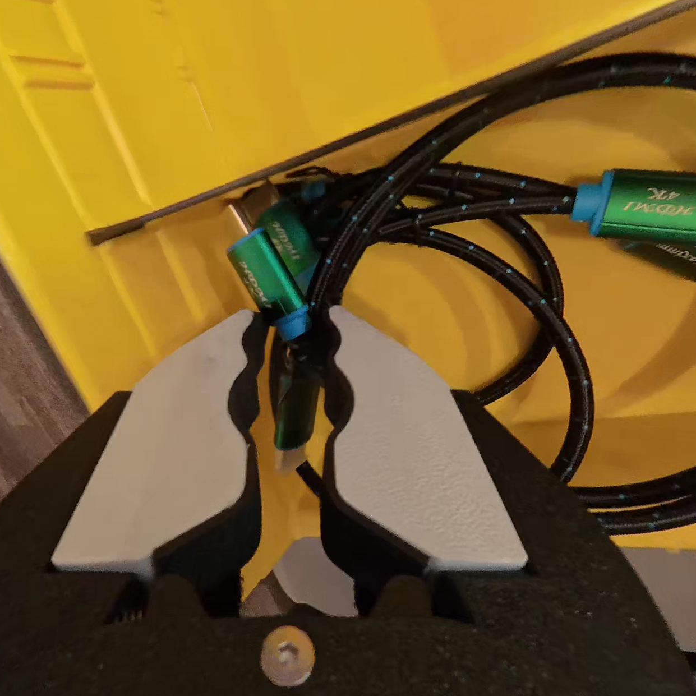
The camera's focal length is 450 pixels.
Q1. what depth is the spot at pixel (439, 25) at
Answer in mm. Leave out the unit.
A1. 148

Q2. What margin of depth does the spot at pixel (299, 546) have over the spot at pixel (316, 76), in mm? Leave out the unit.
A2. 120

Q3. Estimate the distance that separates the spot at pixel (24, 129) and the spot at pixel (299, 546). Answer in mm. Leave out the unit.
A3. 257

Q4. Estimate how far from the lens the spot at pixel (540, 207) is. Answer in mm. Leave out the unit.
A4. 146

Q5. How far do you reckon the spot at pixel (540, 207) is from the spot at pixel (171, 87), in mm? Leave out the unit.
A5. 138

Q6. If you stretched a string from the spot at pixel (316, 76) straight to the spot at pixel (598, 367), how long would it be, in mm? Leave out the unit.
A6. 151

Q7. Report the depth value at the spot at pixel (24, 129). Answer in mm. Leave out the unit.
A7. 112

